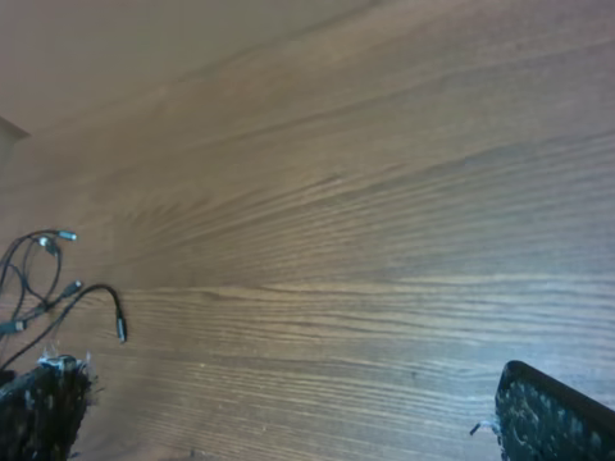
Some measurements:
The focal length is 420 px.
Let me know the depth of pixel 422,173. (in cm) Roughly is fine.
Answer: 40 cm
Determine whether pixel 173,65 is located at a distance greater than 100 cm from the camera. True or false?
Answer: false
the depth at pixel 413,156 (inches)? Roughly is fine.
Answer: 16 in
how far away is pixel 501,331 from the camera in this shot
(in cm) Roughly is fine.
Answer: 31 cm
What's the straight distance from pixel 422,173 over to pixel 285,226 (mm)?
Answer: 152 mm
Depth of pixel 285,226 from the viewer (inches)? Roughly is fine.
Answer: 18 in
